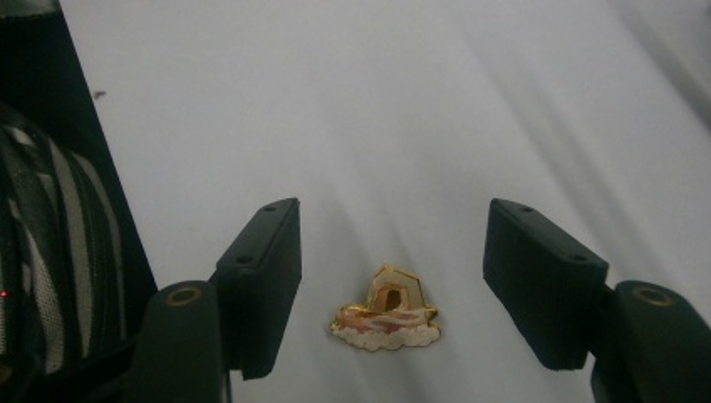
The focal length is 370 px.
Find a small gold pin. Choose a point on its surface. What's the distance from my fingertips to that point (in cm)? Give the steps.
Where the fingertips would meet: at (384, 222), depth ≈ 11.2 cm
Small gold pin: at (386, 319), depth ≈ 13.0 cm
Ahead = object depth - fingertip depth = 13.0 - 11.2 = 1.8 cm
Right of the fingertips ≈ 0.2 cm
Down from the fingertips ≈ 3.6 cm
Straight-line distance = sqrt(ahead^2 + right^2 + down^2) = sqrt(1.8^2 + 0.2^2 + 3.6^2) = 4.0 cm
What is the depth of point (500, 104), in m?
0.156
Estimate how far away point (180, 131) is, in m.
0.152
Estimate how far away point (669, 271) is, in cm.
13.8
